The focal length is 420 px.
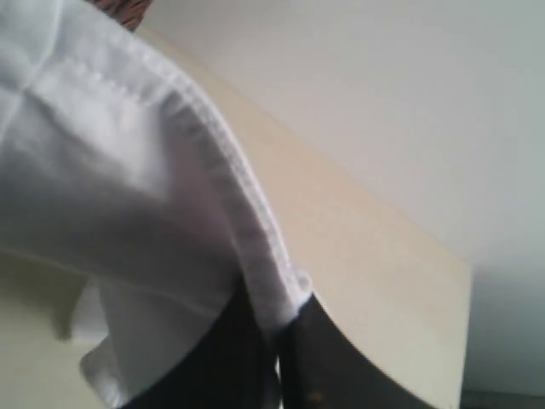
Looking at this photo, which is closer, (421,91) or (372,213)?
(421,91)

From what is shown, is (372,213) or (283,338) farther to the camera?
(372,213)

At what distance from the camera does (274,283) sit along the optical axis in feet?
0.32

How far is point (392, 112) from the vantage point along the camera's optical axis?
1.679 feet

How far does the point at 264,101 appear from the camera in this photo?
1.879 feet

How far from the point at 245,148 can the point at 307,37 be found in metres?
0.16

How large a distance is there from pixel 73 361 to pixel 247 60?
376 millimetres

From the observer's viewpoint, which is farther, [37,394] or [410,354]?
[410,354]

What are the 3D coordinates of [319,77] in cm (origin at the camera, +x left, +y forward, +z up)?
(-5.9, 50.7, 13.2)

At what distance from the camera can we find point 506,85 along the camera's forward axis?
0.43 metres

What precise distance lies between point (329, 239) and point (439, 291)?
216 mm

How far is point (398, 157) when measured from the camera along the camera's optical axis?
1.866 ft

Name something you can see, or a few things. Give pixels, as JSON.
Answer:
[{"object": "wicker basket", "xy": [119, 10]}, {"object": "white T-shirt", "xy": [128, 187]}]

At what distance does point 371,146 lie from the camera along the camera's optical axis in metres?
0.57

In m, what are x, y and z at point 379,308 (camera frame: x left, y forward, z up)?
(-0.149, 0.579, -0.167)

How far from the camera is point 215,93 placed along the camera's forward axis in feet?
1.81

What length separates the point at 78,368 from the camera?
371 millimetres

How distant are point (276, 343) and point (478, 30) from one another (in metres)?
0.40
